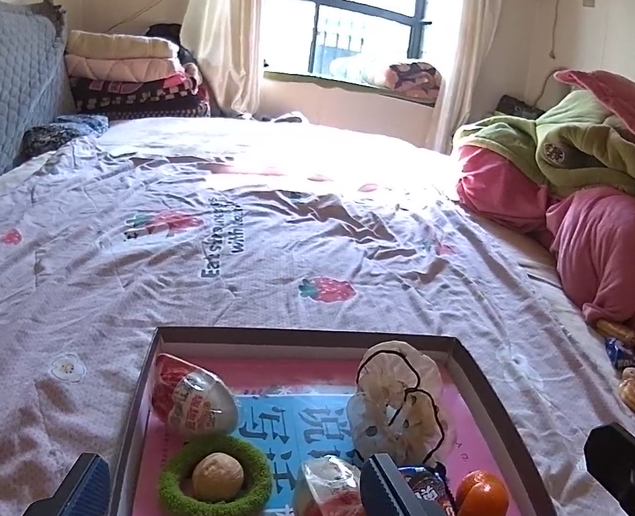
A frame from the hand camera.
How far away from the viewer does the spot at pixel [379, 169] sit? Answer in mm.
approx. 1117 millimetres
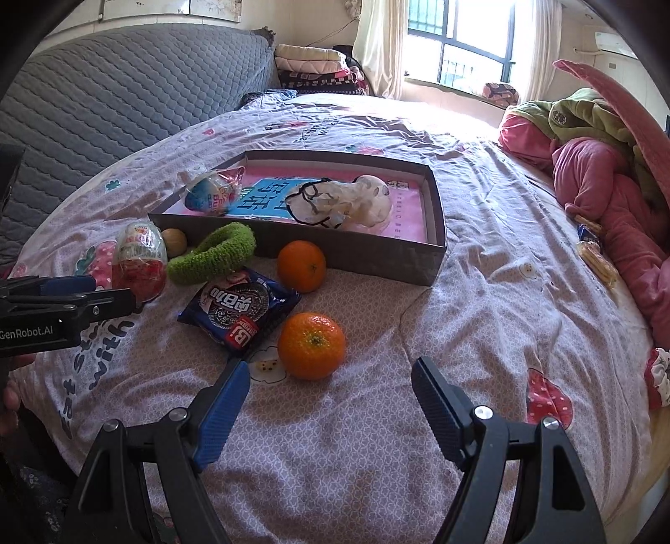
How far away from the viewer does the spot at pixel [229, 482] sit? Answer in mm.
approx. 99 millimetres
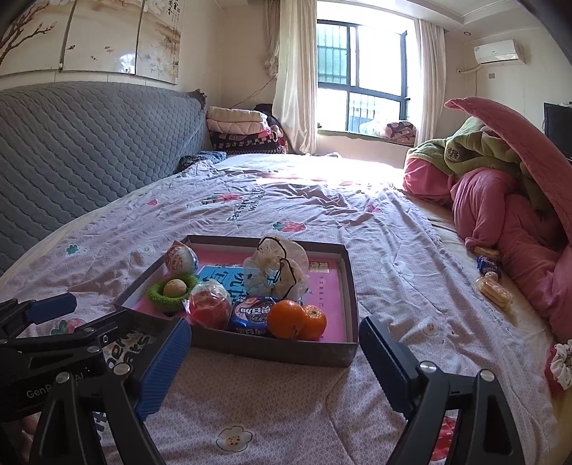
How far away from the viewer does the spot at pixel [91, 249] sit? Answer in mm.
approx. 410 millimetres
